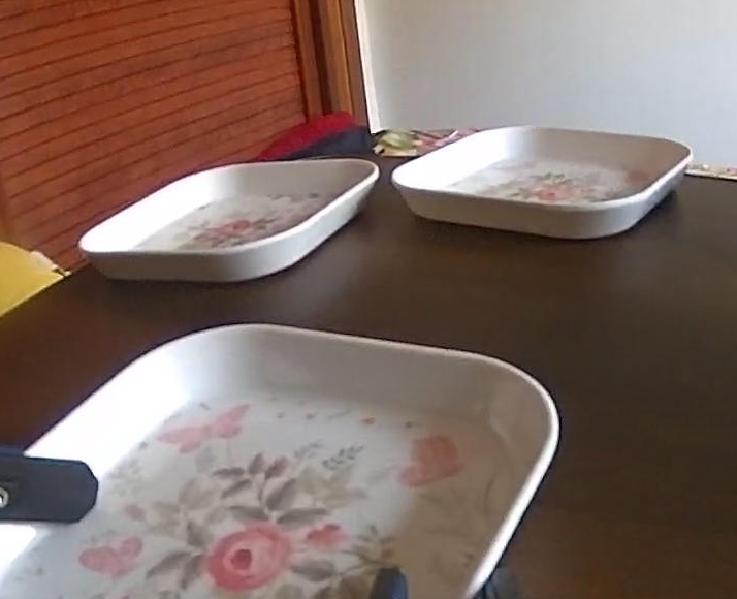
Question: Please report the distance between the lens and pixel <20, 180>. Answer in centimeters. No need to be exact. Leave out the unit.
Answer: 93

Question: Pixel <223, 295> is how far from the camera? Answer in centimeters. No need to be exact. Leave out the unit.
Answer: 37

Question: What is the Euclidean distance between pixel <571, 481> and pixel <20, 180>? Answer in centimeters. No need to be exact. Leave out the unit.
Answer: 91

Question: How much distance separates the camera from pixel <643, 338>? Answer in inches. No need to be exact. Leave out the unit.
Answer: 11

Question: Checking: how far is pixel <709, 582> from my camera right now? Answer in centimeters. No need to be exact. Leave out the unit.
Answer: 16

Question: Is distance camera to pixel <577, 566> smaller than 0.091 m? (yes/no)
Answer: No.

